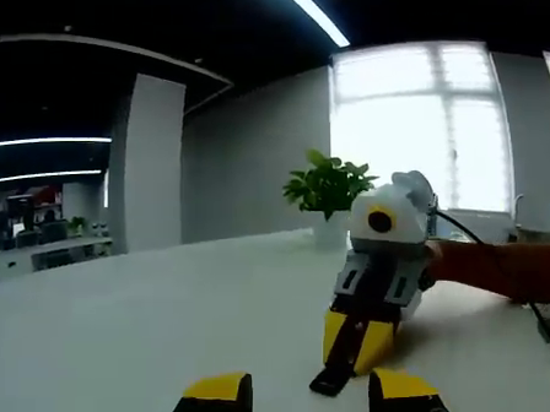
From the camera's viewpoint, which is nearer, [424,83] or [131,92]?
[424,83]

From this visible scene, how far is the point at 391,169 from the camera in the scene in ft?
7.501

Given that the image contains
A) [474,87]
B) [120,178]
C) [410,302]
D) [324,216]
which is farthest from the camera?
[120,178]

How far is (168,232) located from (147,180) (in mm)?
613

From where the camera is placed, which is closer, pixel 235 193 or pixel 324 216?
pixel 324 216

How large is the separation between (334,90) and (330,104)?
9.17 inches

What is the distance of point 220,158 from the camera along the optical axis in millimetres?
3436

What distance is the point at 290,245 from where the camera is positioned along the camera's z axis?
87.8cm

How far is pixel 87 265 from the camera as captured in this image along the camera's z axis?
2.020ft

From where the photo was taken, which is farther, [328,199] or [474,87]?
[474,87]

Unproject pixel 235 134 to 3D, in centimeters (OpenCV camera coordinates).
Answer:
(-52.7, -94.8, 329.9)

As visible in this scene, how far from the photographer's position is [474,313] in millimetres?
240

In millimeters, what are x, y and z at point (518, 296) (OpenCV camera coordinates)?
(347, 110, 231)

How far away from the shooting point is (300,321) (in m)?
0.271

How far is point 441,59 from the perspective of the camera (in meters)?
1.942

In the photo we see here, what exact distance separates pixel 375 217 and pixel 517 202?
224.1cm

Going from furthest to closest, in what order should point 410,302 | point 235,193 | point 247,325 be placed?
point 235,193 → point 247,325 → point 410,302

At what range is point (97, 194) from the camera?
4.092 m

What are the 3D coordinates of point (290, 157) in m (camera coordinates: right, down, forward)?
(0.160, -0.533, 2.818)

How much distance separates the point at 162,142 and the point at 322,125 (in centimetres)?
175.0

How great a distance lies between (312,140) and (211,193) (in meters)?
1.578

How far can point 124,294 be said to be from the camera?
14.43 inches

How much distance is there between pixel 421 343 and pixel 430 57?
9.430ft
